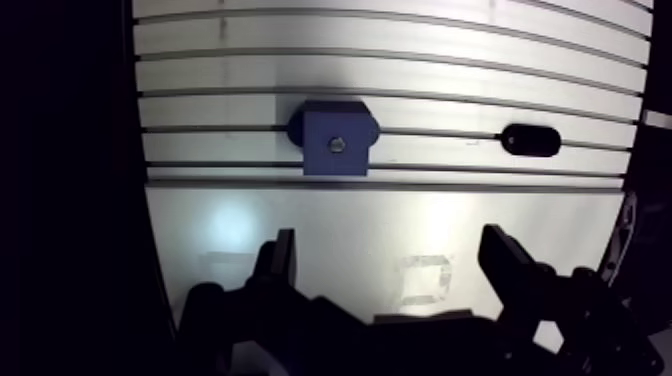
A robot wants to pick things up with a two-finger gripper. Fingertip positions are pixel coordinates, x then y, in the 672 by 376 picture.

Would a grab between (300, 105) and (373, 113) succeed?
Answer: Yes

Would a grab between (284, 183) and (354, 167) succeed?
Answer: No

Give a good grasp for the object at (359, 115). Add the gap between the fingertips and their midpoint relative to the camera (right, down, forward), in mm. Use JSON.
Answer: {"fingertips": [[298, 136], [373, 137]], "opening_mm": 90, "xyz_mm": [17, -65, 454]}

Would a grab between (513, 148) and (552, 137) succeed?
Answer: No

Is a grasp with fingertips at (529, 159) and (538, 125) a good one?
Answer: Yes

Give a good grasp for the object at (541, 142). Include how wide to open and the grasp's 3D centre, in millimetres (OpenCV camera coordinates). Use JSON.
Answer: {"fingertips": [[534, 121], [534, 163]], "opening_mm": 63, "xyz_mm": [308, -71, 492]}

